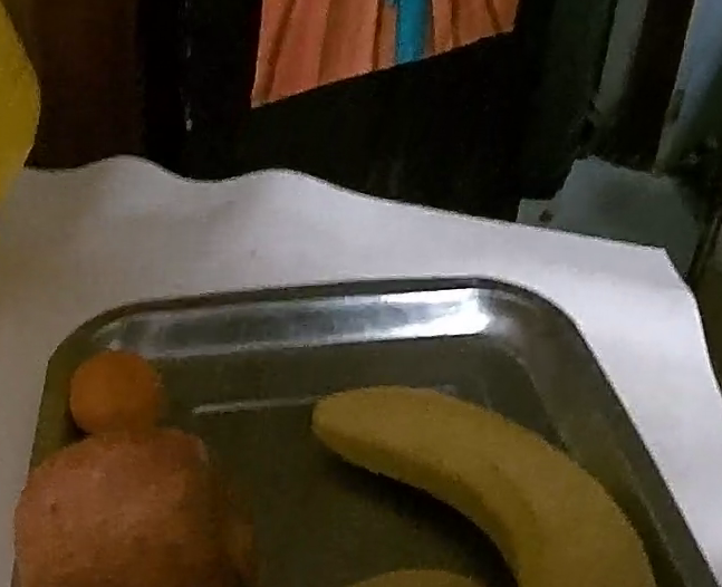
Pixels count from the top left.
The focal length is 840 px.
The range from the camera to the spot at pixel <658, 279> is 41.7 cm.
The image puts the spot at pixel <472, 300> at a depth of 34.1 cm.
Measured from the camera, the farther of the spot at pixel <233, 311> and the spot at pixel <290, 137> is the spot at pixel <290, 137>.
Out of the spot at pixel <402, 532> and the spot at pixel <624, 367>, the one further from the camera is the spot at pixel <624, 367>.
